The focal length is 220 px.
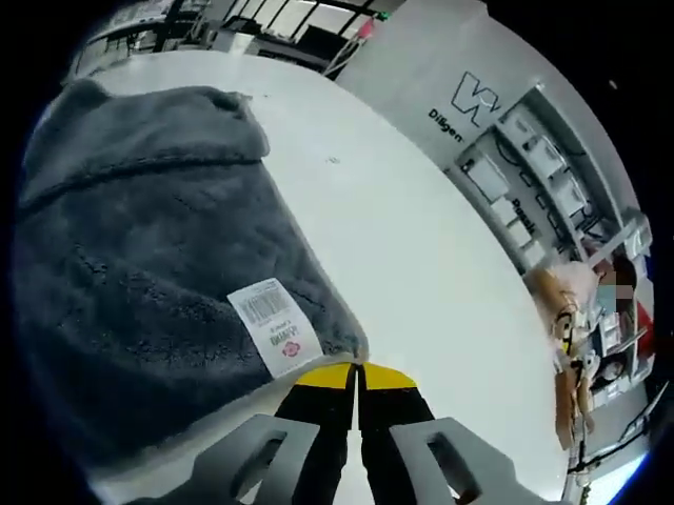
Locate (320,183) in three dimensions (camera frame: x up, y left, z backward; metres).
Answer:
(0.089, 0.031, -0.248)

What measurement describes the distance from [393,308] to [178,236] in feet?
0.570

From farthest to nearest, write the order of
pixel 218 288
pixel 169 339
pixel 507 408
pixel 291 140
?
pixel 291 140 > pixel 507 408 > pixel 218 288 > pixel 169 339

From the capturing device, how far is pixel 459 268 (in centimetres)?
29.7

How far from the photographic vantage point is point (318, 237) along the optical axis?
0.185 metres

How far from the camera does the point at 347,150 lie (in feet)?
1.234

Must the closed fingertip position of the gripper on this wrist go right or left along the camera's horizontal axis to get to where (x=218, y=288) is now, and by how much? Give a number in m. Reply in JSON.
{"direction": "left", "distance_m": 0.090}

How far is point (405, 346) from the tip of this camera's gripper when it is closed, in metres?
0.043

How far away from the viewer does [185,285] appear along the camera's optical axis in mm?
109

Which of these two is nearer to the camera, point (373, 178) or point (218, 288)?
point (218, 288)

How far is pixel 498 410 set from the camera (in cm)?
15.0

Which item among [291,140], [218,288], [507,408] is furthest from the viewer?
[291,140]

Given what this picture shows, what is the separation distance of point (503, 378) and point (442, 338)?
12.3cm

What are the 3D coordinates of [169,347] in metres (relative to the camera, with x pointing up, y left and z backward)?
(-0.048, 0.096, -0.084)

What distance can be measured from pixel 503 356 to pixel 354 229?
0.253 m

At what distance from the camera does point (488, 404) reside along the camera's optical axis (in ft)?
0.493

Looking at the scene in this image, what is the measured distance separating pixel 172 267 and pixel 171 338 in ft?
0.152

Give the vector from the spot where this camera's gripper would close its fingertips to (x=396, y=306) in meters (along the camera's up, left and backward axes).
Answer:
(0.016, -0.030, -0.051)

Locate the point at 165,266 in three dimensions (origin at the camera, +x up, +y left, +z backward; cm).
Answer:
(-0.4, 11.5, -10.7)

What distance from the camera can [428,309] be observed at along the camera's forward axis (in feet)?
0.645

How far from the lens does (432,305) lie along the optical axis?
0.205m

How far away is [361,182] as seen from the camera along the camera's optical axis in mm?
309

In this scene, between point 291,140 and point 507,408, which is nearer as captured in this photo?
point 507,408

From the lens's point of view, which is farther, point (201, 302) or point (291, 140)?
point (291, 140)

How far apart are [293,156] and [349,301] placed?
208 mm

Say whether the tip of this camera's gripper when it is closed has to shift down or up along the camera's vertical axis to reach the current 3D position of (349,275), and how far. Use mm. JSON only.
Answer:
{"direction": "up", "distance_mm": 43}

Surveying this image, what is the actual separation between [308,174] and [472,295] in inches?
10.47
